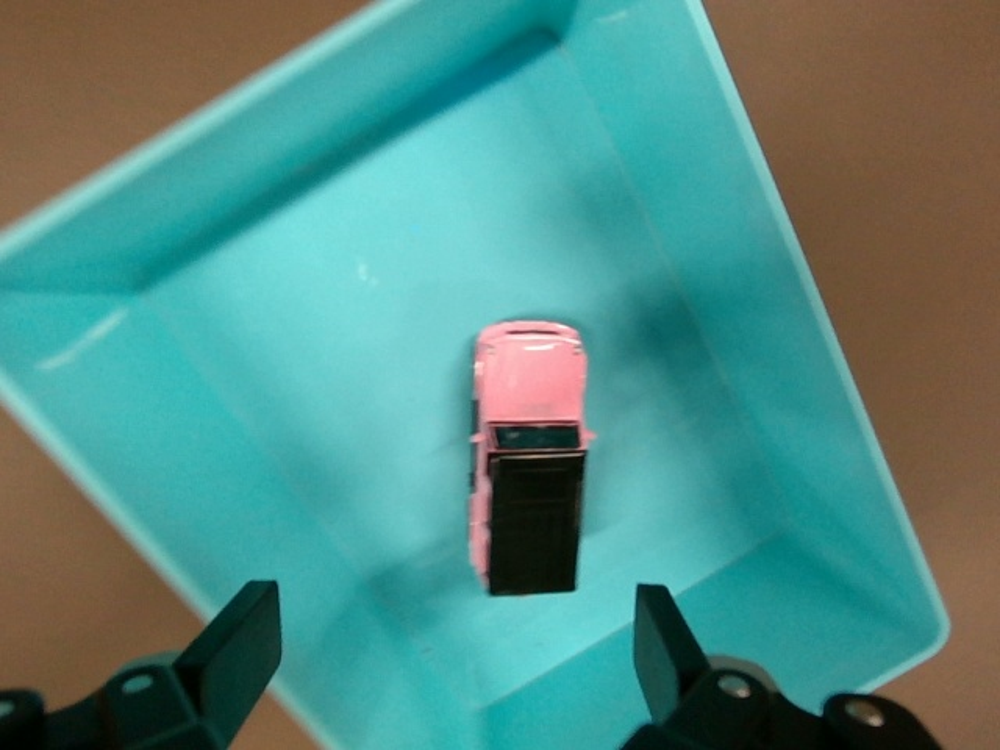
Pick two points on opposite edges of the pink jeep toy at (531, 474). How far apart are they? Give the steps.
True size ≈ 12.6 cm
Edges: (529, 592), (535, 322)
Size in pixels = √((535 - 529)² + (592 - 322)²) = 270 px
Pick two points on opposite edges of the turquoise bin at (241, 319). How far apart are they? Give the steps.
True size ≈ 24.3 cm
Edges: (133, 542), (808, 272)
Size in pixels = √((808 - 133)² + (542 - 272)²) = 727 px
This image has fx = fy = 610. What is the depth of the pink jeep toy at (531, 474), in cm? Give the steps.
Distance from the camera = focal length · true size / size in pixels = 610 · 12.6 / 270 = 28.5 cm
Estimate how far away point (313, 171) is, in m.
0.265
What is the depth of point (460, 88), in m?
0.266
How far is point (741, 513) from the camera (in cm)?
34.2
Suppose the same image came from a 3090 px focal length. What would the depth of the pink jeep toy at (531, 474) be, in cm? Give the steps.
Distance from the camera = focal length · true size / size in pixels = 3090 · 12.6 / 270 = 144.2 cm
